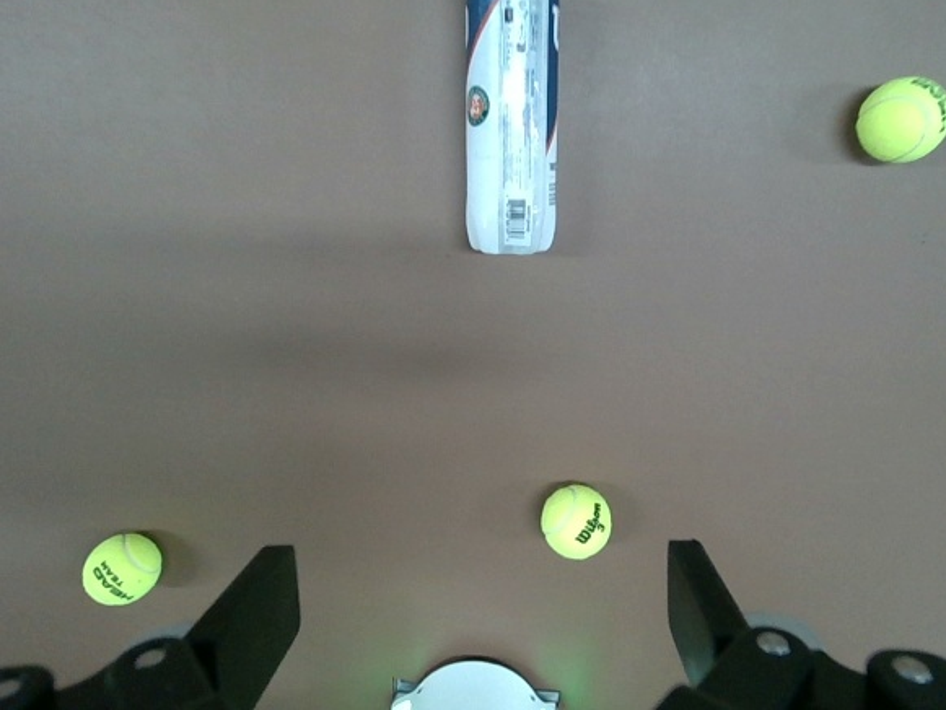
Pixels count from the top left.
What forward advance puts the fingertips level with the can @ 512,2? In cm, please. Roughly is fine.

approx. 33 cm

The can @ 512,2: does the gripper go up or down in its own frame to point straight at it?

up

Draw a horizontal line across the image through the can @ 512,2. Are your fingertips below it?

yes

